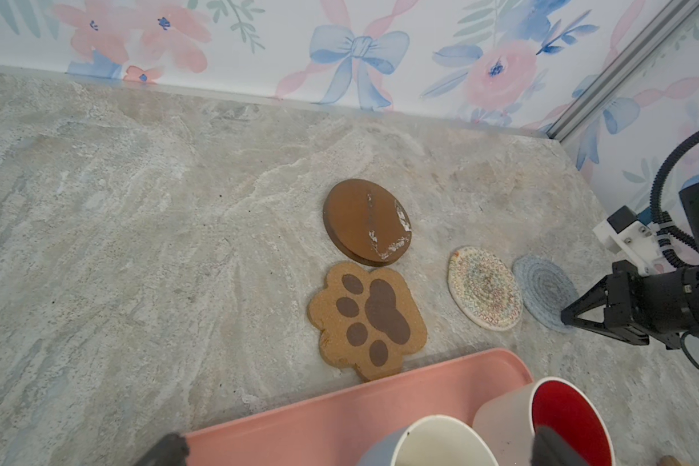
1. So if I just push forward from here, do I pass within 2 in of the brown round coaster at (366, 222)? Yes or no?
no
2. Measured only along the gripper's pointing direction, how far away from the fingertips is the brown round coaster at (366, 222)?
In the gripper's forward direction, the gap from the tips to the brown round coaster at (366, 222) measures 12.8 in.
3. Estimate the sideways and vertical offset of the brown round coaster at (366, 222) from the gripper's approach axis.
The sideways and vertical offset from the gripper's axis to the brown round coaster at (366, 222) is 0.6 in to the right and 3.9 in down.
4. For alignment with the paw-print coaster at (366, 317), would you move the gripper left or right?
The paw-print coaster at (366, 317) is positioned to the gripper's right.
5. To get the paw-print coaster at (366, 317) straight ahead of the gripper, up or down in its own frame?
In the tool frame, pointing straight at the paw-print coaster at (366, 317) requires the gripper to move down.
